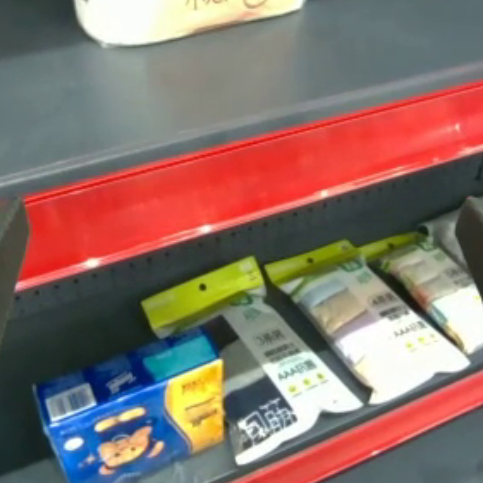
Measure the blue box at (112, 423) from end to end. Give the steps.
Real size ≈ 16.0 cm
Endpoints: (52, 445), (223, 383)
Size in the image = √((223 - 52)² + (445 - 383)²) = 182 px
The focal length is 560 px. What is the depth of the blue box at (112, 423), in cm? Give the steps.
Distance = focal length × real size / size in the image = 560 × 16.0 / 182 = 49.2 cm
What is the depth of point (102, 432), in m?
0.49
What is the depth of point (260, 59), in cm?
32.9
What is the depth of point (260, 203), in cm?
28.5
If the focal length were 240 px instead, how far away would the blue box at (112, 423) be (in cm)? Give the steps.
Distance = focal length × real size / size in the image = 240 × 16.0 / 182 = 21.1 cm
